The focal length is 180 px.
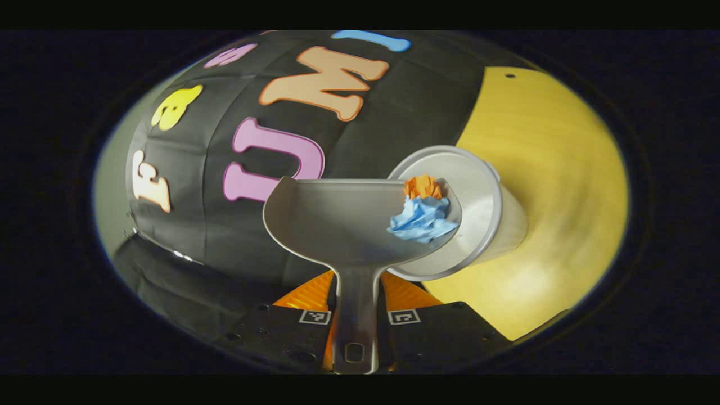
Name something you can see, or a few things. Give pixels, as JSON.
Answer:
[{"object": "garbage bin", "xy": [478, 208]}, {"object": "dustpan", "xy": [349, 224]}]

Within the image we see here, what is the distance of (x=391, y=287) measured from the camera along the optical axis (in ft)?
0.331

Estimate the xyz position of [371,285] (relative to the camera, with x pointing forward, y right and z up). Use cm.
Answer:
(9.3, 0.7, -5.1)

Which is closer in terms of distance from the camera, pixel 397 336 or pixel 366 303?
pixel 397 336

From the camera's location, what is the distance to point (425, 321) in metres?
0.060

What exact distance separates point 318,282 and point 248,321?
0.192 feet

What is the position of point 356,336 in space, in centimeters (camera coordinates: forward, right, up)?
(6.7, -0.1, -7.4)

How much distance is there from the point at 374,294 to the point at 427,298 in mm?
31

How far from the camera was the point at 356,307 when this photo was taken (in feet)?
0.264

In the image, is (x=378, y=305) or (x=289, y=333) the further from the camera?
(x=378, y=305)

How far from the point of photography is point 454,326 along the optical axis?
52mm

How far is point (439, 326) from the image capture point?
2.16 inches

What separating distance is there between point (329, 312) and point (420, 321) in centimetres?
4.2

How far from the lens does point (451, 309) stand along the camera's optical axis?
6.5 centimetres

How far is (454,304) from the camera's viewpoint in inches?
2.71

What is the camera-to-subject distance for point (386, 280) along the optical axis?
4.32 inches

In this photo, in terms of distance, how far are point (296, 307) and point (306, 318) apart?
0.016 metres
